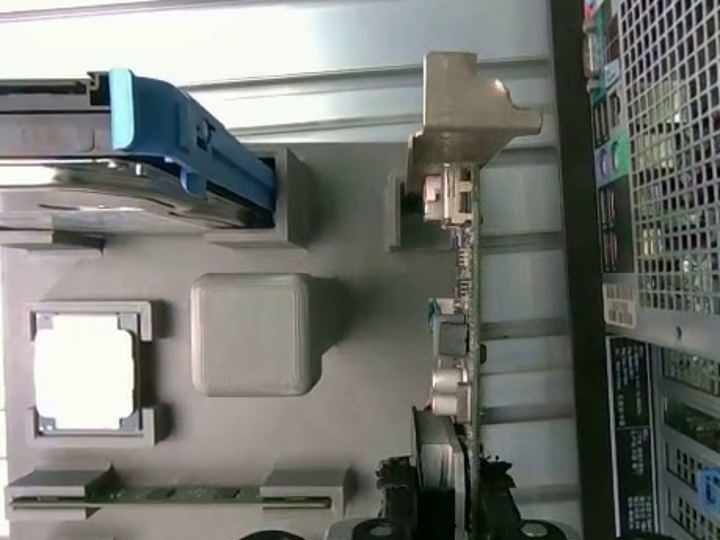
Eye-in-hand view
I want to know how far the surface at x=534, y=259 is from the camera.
about 0.282 m

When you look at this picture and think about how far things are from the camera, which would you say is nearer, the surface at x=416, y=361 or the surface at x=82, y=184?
the surface at x=82, y=184

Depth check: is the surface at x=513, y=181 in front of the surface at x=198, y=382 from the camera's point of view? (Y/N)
N

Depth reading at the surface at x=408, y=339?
about 0.282 m

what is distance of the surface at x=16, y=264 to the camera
about 0.296 m

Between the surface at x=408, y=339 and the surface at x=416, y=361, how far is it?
about 0.011 m

